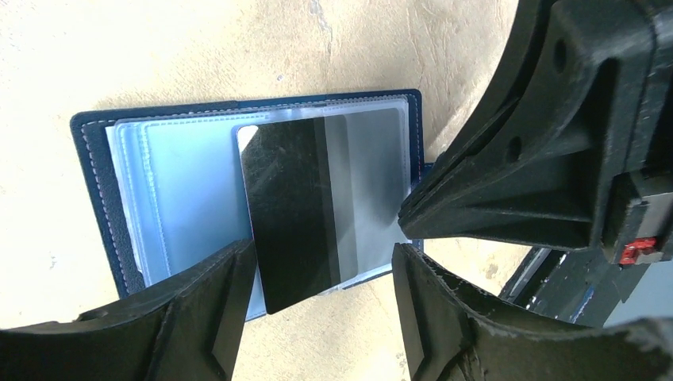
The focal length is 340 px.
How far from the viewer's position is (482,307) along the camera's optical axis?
0.079m

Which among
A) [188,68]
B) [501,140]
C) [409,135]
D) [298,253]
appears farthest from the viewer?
[409,135]

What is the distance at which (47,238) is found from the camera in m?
0.129

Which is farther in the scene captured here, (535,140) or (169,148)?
(169,148)

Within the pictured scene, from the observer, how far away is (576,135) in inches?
3.71

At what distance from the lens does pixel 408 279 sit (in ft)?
0.392

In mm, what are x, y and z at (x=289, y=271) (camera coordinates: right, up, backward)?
(-25, -37, -162)

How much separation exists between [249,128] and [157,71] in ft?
0.136

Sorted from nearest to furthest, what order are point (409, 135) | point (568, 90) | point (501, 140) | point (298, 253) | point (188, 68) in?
point (568, 90) → point (501, 140) → point (188, 68) → point (298, 253) → point (409, 135)

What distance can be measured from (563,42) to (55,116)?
0.163m

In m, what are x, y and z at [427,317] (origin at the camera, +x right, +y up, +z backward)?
(0.024, -0.034, -0.095)

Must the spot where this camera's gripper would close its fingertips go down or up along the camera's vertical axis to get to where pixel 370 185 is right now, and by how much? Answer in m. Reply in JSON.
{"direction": "up", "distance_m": 0.029}

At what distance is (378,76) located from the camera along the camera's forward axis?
0.178m

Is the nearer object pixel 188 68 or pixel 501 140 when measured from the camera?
pixel 501 140

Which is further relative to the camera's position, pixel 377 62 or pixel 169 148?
pixel 377 62

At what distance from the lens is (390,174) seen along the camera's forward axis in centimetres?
18.6

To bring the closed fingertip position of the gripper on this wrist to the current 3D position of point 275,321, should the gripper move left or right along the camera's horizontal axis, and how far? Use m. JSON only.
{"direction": "left", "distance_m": 0.027}

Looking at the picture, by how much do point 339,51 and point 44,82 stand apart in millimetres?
118

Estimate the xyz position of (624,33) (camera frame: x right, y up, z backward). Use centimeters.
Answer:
(5.7, 3.2, -6.8)

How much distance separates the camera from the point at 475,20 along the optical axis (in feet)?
0.648

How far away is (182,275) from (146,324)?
0.035 metres

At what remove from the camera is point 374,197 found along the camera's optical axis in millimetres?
183

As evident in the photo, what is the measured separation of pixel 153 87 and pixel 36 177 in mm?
53

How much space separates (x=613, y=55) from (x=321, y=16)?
122mm

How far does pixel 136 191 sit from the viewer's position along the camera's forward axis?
0.430ft

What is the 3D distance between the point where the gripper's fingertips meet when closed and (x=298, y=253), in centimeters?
2.0

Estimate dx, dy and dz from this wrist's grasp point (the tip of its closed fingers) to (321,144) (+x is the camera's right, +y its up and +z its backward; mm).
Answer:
(-2, 47, -13)
